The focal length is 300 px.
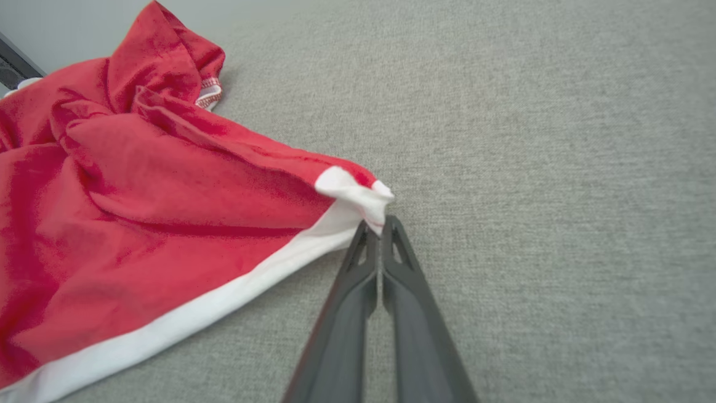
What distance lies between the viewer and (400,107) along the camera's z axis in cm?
16.0

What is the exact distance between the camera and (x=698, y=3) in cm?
14.3

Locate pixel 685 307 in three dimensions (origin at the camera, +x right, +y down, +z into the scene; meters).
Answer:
(0.094, 0.030, 0.080)

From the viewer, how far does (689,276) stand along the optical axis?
3.27 inches

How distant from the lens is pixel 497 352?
0.298 feet

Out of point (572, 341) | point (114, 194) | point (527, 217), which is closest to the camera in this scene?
point (572, 341)

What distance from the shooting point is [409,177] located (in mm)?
133

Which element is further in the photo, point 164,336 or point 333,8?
point 333,8

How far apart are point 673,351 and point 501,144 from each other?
0.286ft

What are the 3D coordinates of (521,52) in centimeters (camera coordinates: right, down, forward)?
(8.8, -8.0, 15.8)

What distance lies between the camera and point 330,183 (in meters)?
0.110

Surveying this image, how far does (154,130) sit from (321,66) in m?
0.110

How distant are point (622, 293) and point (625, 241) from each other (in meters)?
0.018

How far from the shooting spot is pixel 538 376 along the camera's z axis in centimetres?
8.4

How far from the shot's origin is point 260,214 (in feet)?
0.445

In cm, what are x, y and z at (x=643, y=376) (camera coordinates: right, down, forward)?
(7.7, 4.7, 7.6)

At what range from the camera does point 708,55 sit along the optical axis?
122 mm

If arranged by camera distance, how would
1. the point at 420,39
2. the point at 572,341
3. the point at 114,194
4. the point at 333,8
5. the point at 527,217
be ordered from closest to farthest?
1. the point at 572,341
2. the point at 527,217
3. the point at 114,194
4. the point at 420,39
5. the point at 333,8

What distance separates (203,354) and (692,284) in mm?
169

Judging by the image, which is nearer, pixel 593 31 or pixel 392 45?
pixel 593 31

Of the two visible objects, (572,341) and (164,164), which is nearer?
(572,341)

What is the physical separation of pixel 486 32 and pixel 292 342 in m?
0.195

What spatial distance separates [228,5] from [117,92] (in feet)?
1.988
